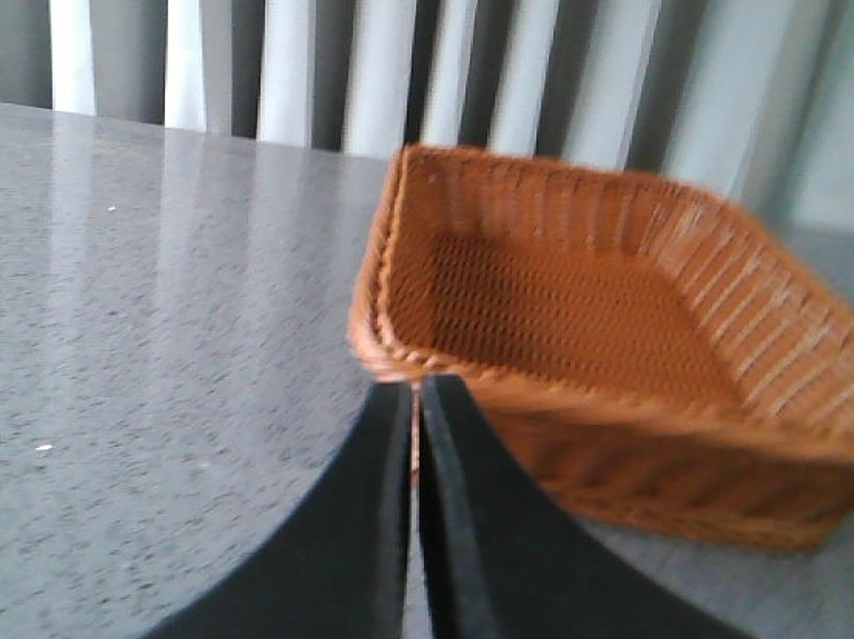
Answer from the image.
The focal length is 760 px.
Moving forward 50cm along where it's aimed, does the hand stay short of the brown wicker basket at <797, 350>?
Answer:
no
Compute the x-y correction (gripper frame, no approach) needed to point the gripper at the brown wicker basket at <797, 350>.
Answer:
19.0cm right; 11.5cm down.
